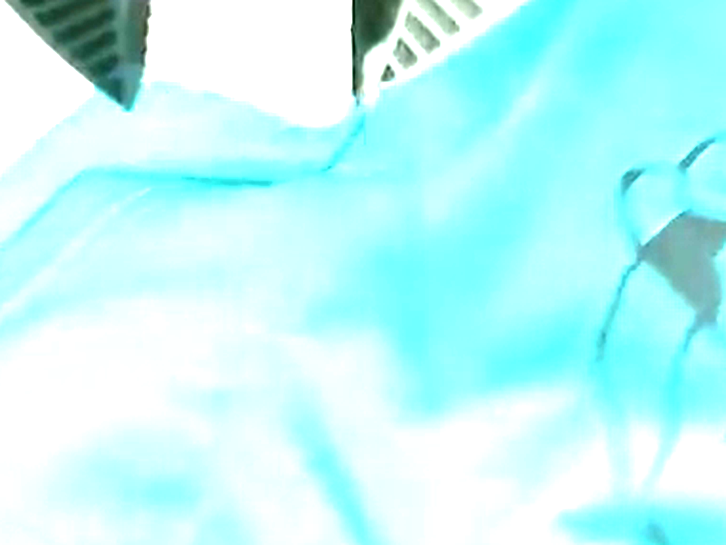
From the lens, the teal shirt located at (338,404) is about 0.21 metres away.
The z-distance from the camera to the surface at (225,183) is 0.22 metres.
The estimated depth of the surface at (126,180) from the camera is 0.21 metres.
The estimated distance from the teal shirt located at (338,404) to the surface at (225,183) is 0.06 metres.
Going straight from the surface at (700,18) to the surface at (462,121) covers 0.07 metres.
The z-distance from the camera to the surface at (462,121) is 0.23 metres.
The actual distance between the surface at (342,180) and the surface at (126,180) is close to 0.05 metres.
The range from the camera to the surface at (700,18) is 0.24 metres.
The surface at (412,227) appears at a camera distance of 0.22 metres.
